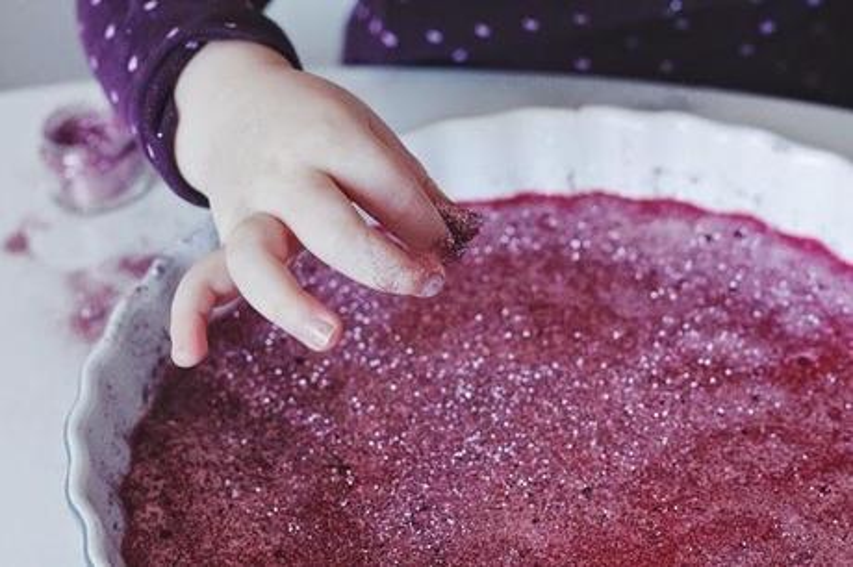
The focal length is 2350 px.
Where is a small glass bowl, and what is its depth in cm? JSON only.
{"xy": [93, 160], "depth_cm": 95.3}
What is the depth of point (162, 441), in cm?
81.8
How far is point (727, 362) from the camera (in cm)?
82.8
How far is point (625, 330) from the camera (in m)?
0.844
